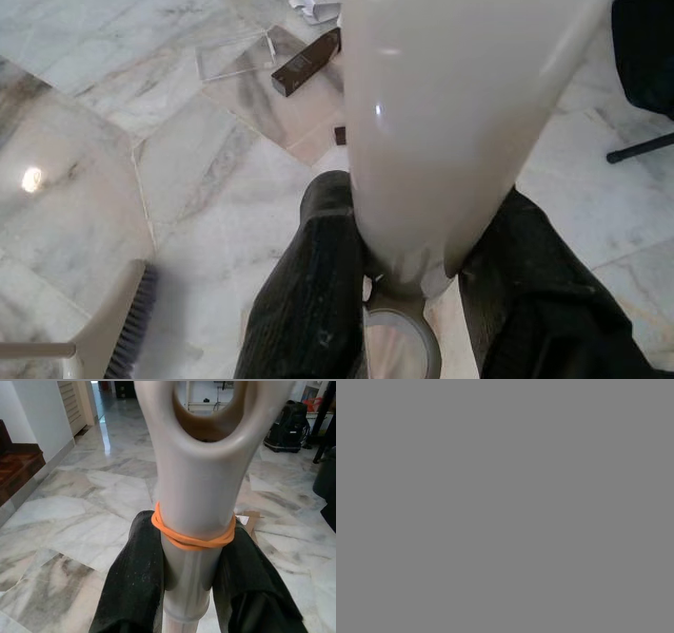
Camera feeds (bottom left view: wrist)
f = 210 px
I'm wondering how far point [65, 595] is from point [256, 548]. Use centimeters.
My estimate is 98.8 centimeters.
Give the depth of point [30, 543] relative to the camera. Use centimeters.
Depth: 110.1 centimeters.
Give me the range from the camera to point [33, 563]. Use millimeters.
I'd estimate 1007 millimeters.
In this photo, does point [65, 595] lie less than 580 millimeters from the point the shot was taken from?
no
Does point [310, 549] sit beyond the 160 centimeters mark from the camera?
no
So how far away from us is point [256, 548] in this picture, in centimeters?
The camera is 7.9 centimeters from point [256, 548].
